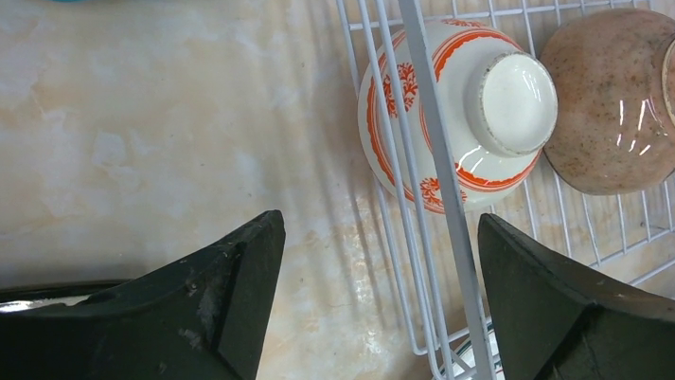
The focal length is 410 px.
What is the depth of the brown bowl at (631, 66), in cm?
25.5
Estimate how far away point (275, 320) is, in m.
0.228
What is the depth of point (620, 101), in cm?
23.4
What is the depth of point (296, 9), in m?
0.236
